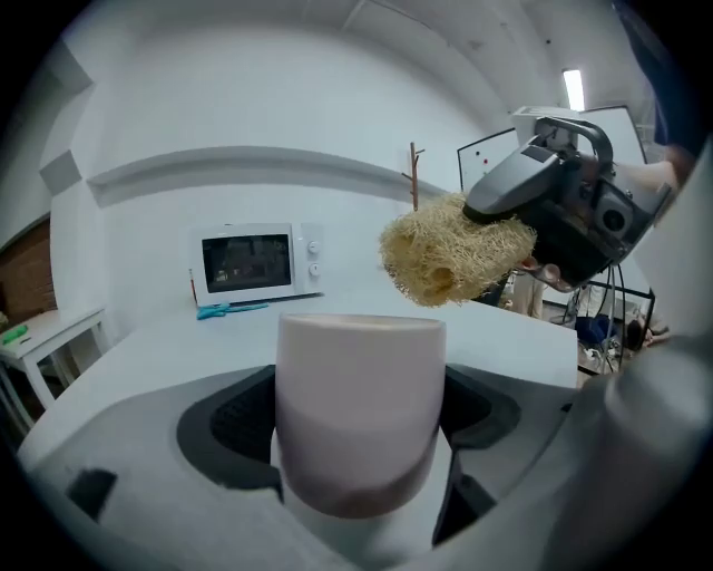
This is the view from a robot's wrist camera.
> I'm wondering how far the cup at <359, 408> is from the spot at <263, 386>.
[A] 2.1 inches
[B] 3.4 inches
[C] 5.5 inches
[A] 2.1 inches
> Distance of the cup at <359, 408> from the lens?
[A] 2.5 inches
[B] 1.6 inches
[A] 2.5 inches
> Tell me by how much the spot at <355, 248> is farther from the camera than the spot at <263, 357>.
[A] 10.7 inches
[B] 60.7 inches
[C] 19.1 inches
[D] 34.1 inches
[D] 34.1 inches
